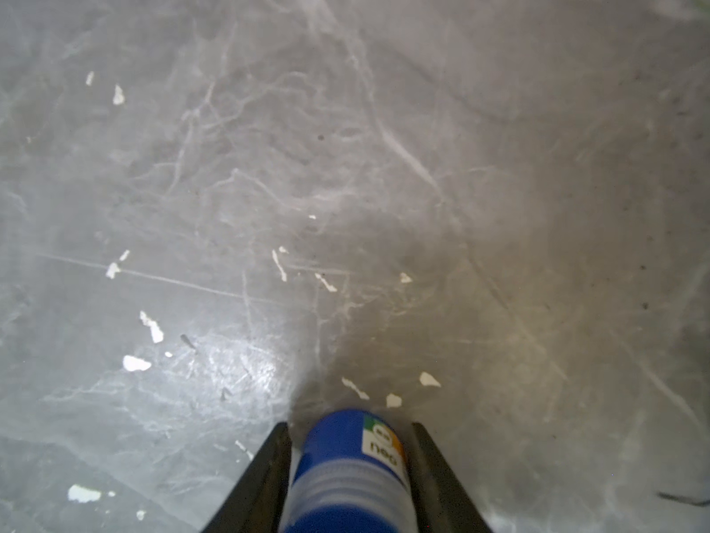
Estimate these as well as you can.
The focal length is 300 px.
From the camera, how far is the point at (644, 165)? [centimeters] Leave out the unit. 8.9
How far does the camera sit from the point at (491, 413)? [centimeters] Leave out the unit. 9.8
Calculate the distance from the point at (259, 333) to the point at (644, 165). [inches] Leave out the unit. 4.8
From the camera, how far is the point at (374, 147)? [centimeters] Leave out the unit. 8.8
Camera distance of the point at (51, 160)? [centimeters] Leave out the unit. 8.8
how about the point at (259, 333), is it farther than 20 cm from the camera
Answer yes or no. No.
